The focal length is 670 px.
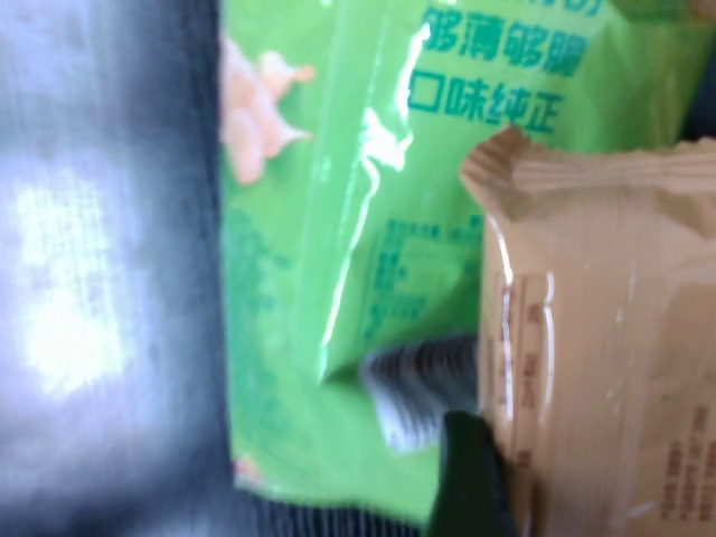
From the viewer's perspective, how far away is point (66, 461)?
221 millimetres

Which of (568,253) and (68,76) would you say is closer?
(568,253)

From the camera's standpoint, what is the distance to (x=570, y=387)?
3.91 inches

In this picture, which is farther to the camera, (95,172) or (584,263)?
(95,172)

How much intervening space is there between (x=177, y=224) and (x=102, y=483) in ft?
0.301

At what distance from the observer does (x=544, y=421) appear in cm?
10.2

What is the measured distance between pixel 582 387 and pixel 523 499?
21 millimetres

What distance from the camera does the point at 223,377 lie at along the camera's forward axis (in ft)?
0.695

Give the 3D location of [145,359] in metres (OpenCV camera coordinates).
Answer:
(-0.063, 0.026, 0.209)

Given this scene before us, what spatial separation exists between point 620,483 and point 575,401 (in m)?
0.015

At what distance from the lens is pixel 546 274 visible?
0.096 m

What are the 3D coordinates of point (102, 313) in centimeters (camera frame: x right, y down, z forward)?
(-7.4, 1.1, 20.4)

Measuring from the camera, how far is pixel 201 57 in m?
0.187

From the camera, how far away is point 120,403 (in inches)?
8.38

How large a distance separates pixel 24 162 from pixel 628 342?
0.169m

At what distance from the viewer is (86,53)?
0.185 metres

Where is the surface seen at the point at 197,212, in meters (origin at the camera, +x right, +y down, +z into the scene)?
(-0.044, -0.019, 0.197)

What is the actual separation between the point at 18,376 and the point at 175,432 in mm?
51

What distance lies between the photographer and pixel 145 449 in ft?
0.714

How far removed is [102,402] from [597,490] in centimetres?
15.9

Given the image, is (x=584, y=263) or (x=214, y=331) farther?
(x=214, y=331)
